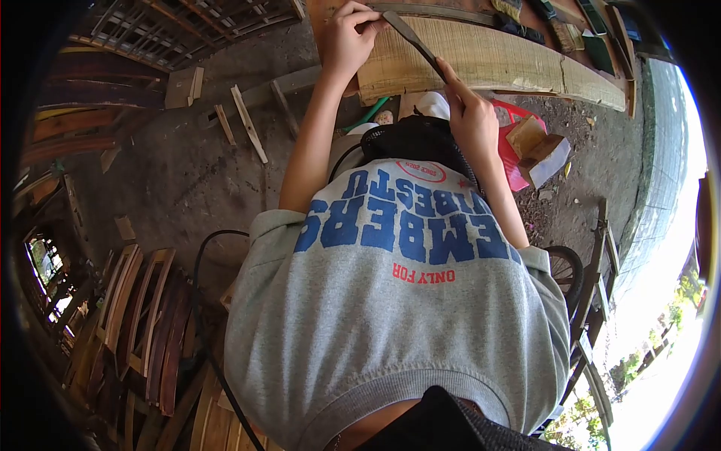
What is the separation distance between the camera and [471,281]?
7.13 inches

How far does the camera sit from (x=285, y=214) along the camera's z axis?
0.940 feet

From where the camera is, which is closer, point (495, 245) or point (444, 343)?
point (444, 343)

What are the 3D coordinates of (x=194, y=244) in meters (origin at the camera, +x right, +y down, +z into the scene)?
(-1.366, 0.127, 1.480)

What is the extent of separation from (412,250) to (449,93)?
0.701ft

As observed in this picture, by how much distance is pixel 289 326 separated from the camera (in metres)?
0.15

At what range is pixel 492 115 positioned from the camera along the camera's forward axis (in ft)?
0.78

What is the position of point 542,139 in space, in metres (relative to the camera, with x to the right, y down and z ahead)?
(0.709, -0.354, 0.656)

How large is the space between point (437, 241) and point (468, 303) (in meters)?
0.07

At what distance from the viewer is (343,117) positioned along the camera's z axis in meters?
1.11

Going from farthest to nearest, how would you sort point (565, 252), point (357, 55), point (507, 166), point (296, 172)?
point (565, 252) → point (507, 166) → point (296, 172) → point (357, 55)

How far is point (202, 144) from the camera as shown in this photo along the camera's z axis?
1.15m

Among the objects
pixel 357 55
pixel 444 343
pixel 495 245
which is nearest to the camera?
pixel 444 343

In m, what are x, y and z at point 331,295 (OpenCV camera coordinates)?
(-0.024, 0.049, 0.163)

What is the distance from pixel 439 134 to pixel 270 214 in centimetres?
26.4

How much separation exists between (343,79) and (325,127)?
0.07m

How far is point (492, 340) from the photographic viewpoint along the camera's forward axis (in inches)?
5.95

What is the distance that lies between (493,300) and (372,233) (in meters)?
0.12

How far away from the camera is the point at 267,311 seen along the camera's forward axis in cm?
17.2

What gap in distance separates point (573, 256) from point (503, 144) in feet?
3.11

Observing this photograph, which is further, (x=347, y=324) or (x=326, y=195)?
(x=326, y=195)

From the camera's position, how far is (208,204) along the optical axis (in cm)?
133.4

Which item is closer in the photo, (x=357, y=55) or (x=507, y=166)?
(x=357, y=55)
